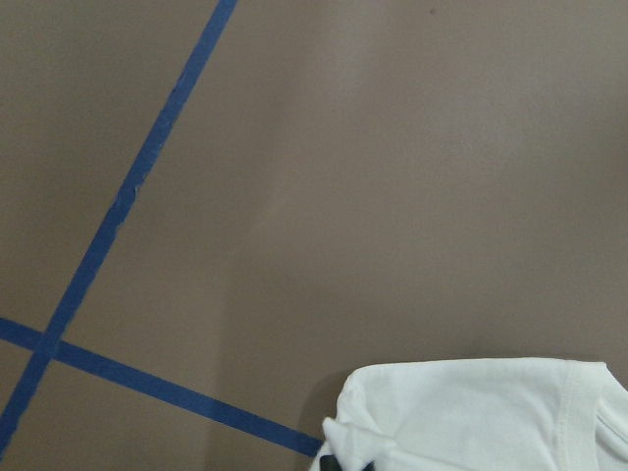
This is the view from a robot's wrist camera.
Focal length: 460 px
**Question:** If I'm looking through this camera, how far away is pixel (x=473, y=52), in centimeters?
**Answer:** about 31.1 centimeters

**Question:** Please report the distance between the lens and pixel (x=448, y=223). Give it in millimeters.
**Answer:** about 287 millimeters

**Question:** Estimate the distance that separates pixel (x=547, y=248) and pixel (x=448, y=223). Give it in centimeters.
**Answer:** about 7.1 centimeters

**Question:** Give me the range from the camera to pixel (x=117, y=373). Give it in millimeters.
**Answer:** about 235 millimeters

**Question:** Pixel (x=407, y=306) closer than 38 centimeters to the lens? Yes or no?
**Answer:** yes

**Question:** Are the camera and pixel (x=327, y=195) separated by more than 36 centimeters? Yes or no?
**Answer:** no

